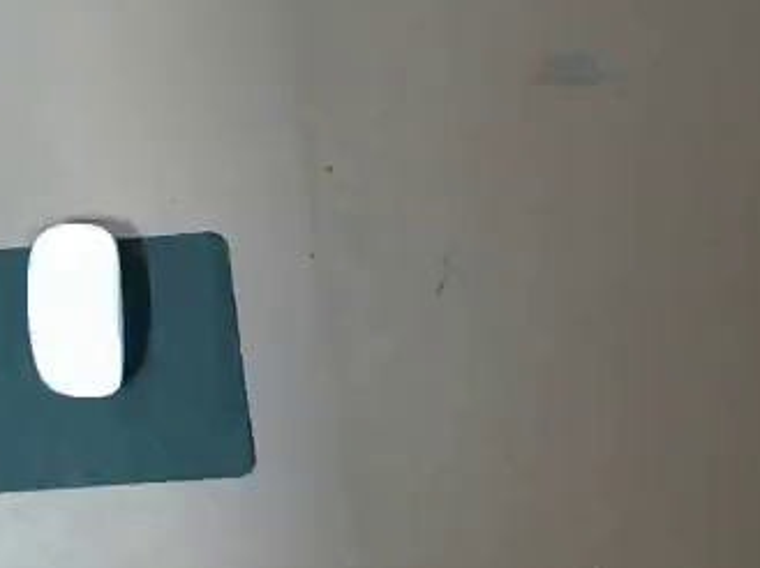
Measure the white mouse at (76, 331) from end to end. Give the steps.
Real span ≈ 11.1 cm
Opposite edges: (76, 222), (76, 395)
Span in pixels = 395 − 222 = 173 px
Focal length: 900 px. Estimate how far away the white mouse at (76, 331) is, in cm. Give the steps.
Distance = focal length × real span ÷ span in pixels = 900 × 11.1 ÷ 173 = 57.7 cm
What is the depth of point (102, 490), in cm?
60.4
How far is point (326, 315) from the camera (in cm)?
58.3
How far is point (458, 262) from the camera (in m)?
0.575
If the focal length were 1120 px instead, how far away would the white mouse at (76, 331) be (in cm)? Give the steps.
Distance = focal length × real span ÷ span in pixels = 1120 × 11.1 ÷ 173 = 71.9 cm
